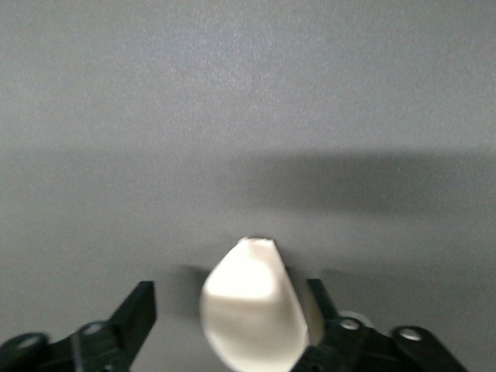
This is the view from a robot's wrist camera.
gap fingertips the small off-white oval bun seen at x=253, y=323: 3cm.
